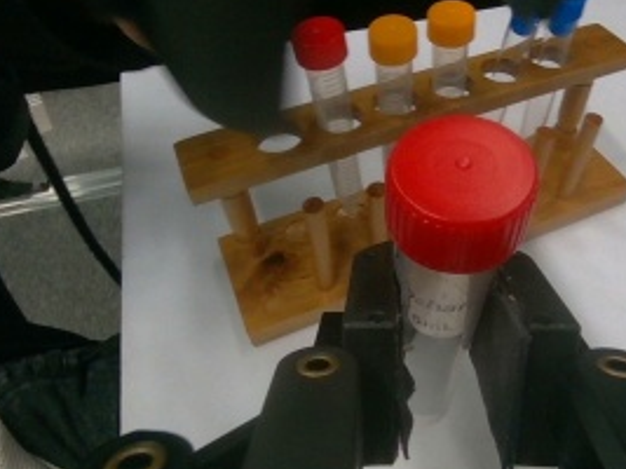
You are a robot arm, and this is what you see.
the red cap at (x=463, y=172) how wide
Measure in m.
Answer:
around 0.019 m
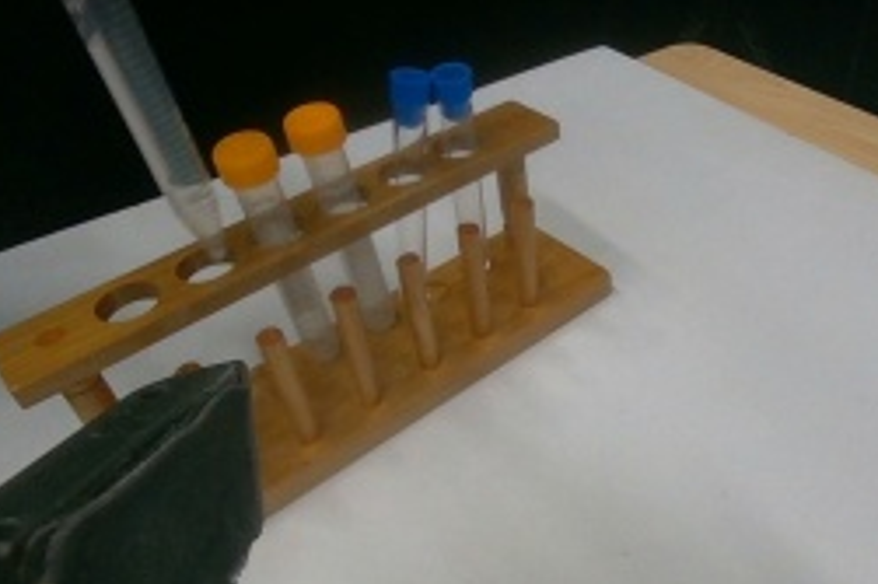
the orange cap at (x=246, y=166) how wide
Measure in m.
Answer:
around 0.021 m
